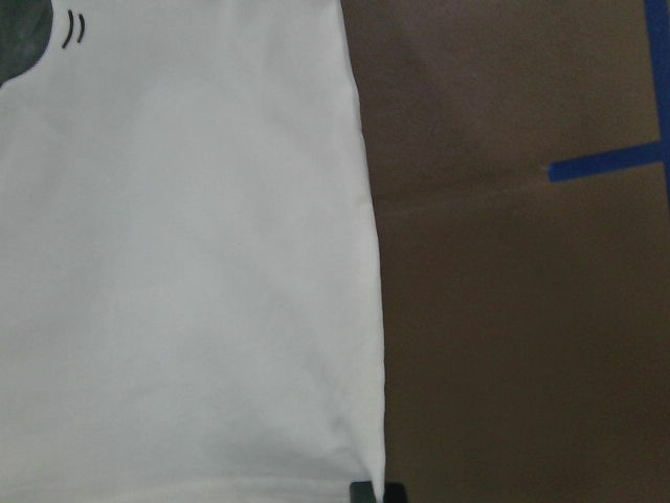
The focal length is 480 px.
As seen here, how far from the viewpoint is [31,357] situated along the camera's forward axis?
0.855 ft

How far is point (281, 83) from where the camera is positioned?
228mm

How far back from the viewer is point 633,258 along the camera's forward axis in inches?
8.68

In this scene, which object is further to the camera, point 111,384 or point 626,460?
point 111,384

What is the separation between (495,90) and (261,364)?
0.169 m

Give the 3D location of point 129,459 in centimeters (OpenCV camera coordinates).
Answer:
(-10.6, 10.7, 24.8)

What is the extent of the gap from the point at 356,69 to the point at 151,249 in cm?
13.6

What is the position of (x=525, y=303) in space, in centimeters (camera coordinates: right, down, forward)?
(9.0, 2.5, 23.0)

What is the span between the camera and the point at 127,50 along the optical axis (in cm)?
24.3

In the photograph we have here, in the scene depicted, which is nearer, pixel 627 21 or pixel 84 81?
pixel 627 21

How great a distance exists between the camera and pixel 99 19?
0.243 m

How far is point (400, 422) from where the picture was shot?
24.2cm

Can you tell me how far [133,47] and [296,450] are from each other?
210 mm

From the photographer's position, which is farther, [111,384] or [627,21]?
[111,384]

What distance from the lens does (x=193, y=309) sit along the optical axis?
242 millimetres

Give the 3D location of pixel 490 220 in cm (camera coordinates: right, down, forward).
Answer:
(7.3, -1.4, 23.0)

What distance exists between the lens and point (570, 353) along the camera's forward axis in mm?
228

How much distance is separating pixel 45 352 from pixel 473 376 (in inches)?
8.84

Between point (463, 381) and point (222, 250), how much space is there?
134 millimetres

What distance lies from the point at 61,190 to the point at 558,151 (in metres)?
0.251

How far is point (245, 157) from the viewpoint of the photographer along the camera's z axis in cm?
23.2
